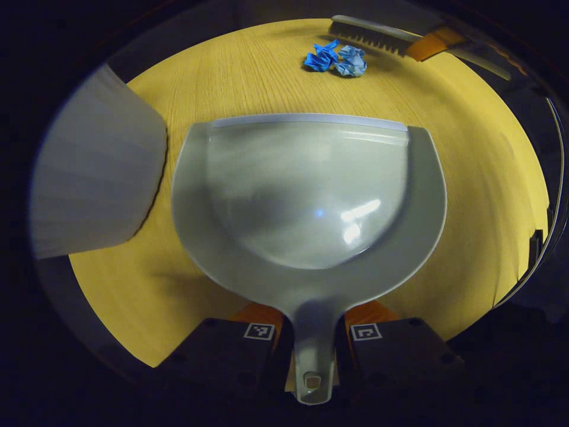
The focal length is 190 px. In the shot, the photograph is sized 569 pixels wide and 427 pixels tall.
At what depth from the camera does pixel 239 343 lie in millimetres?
61

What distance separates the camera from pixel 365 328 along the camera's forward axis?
0.216 feet

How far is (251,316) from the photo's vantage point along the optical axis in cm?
9.1

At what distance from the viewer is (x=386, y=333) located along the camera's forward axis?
5.9 centimetres

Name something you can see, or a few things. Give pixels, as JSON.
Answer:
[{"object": "broom", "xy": [369, 37]}, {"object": "yellow wood-grain worktop", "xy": [479, 196]}]

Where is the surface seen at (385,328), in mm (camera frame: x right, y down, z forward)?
(44, 61, 63)

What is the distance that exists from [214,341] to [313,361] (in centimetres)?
6.6

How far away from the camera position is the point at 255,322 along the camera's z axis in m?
0.084

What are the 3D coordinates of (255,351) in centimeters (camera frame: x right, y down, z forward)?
(-1.5, 6.2, 5.6)

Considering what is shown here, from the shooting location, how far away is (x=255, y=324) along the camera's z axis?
76 millimetres

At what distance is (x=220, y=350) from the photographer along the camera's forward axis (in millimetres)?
55

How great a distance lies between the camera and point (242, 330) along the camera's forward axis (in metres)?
0.071
